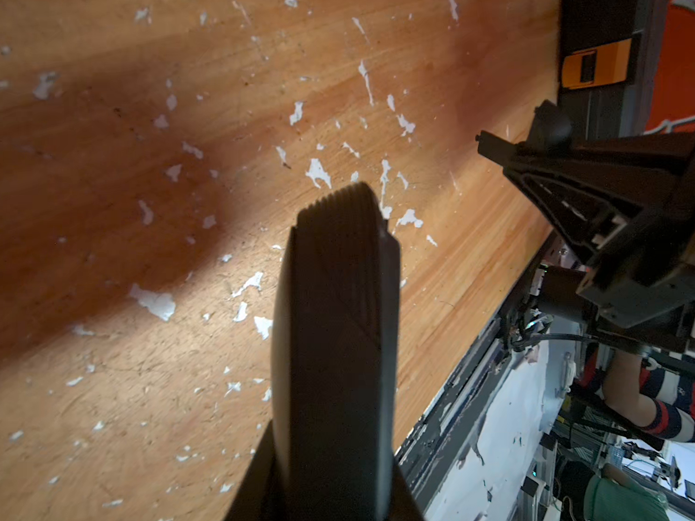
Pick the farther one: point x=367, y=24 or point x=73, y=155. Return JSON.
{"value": "point x=367, y=24"}
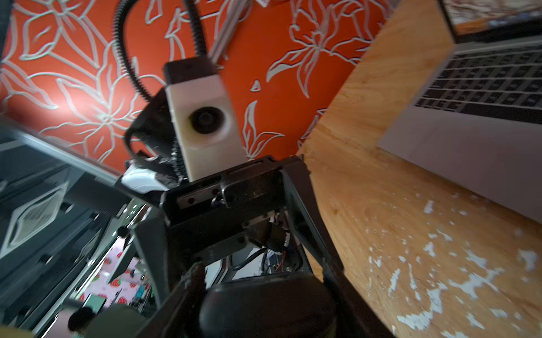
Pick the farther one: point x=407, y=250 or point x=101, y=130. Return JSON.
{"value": "point x=101, y=130"}
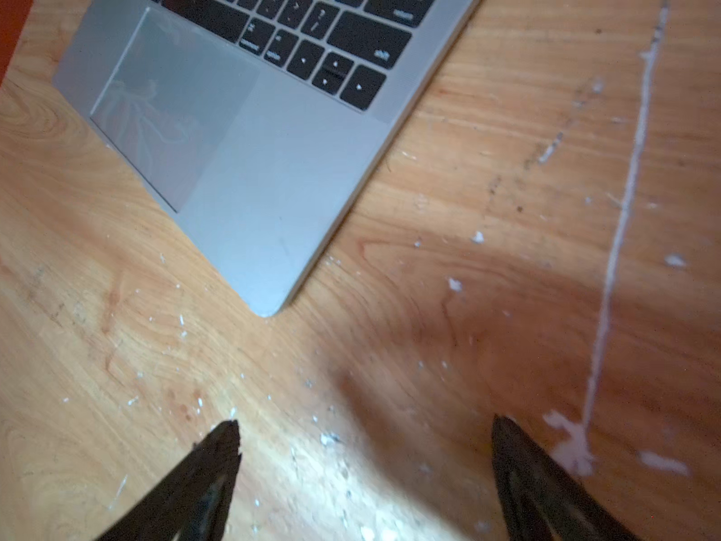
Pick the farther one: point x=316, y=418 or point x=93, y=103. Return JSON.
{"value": "point x=93, y=103"}
